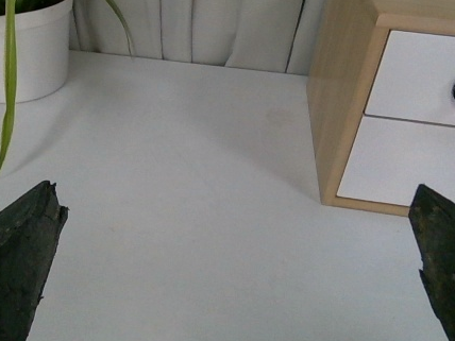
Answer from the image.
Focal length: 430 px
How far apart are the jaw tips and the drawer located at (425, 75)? About 31.5 cm from the drawer located at (425, 75).
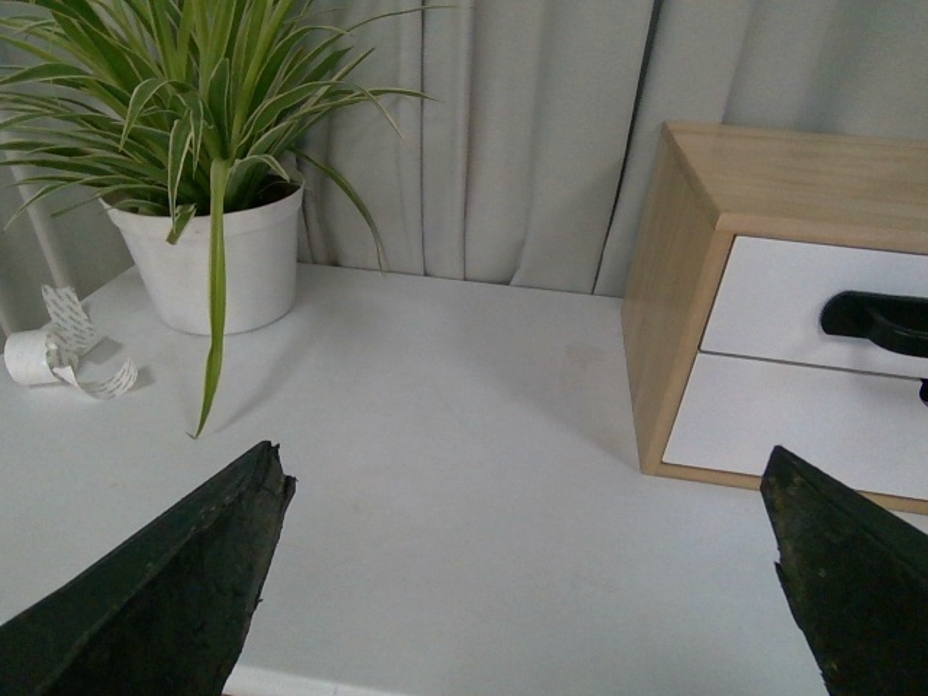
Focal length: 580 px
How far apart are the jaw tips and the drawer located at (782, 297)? About 31.5 cm from the drawer located at (782, 297).
